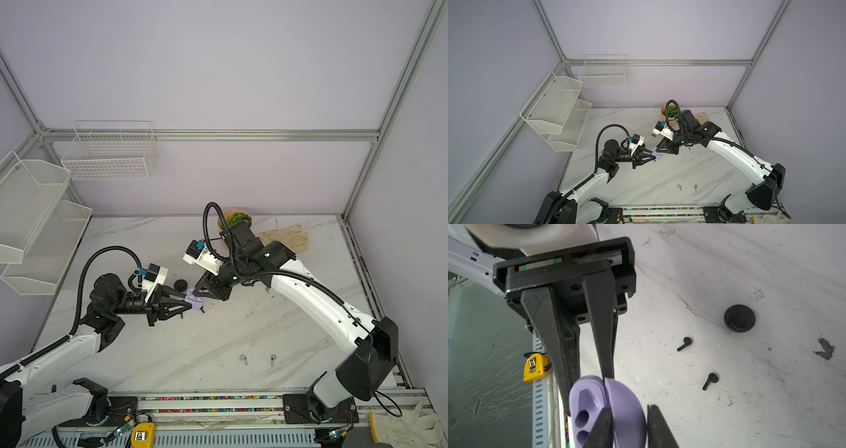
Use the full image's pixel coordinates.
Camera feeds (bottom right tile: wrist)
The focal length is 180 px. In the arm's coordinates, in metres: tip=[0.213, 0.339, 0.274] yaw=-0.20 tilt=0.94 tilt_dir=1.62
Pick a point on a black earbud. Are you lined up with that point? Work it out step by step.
Black earbud: pixel (710, 379)
Where the gripper would land if it went straight down: (625, 415)
Gap right in the image ~ 0.072 m
Gap up in the image ~ 0.036 m
Image right, in the arm's axes = (cos(yaw), sin(yaw)) = (cos(-0.20), sin(-0.20)) = (0.980, -0.199)
Image up, in the arm's axes = (-sin(yaw), cos(yaw)) = (0.199, 0.980)
Move = gap right * image right + gap up * image up = 0.072 * (0.980, -0.199) + 0.036 * (0.199, 0.980) = (0.078, 0.021) m
New position = tip + move = (0.213, 0.339) + (0.078, 0.021) = (0.291, 0.360) m
Length of the move = sqrt(0.078**2 + 0.021**2) = 0.081 m
Lined up (within 0.02 m)? 0.081 >= 0.02, so no
